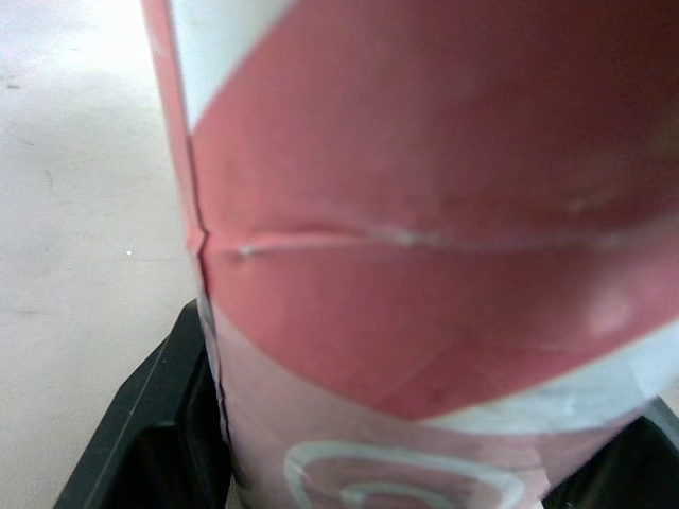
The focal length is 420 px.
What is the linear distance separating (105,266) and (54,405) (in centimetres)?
4.2

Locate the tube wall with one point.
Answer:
(424, 265)

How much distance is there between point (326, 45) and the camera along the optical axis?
0.140 ft

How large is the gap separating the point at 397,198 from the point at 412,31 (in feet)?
0.056

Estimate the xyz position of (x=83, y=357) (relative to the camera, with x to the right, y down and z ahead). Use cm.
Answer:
(-6.1, 2.5, 9.8)

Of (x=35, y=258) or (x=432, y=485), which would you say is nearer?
(x=432, y=485)

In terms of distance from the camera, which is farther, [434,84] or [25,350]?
[25,350]

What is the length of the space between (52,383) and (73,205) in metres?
0.067

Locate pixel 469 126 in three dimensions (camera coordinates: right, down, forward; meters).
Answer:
(0.014, -0.014, 0.044)

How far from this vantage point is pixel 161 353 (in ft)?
0.216

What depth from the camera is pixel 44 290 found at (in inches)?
4.36

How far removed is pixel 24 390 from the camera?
0.298ft

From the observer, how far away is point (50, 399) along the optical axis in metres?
0.090

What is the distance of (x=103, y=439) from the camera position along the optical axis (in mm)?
57

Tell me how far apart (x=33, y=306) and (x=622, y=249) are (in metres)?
0.127

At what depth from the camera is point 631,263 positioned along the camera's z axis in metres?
0.050

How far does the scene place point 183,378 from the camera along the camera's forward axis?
2.43 inches
